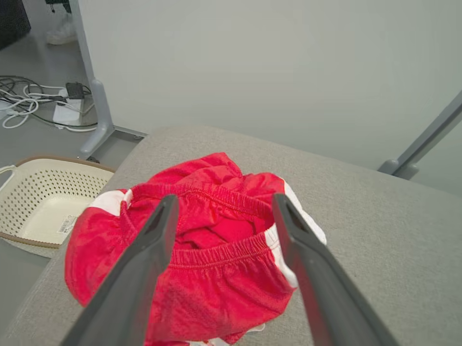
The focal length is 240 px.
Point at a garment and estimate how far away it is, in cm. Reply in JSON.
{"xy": [225, 284], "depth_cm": 19.2}
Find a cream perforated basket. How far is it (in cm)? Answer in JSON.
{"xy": [31, 210], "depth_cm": 62.2}
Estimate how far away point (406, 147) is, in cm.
66.9
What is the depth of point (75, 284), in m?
0.200
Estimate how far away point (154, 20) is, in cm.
56.6
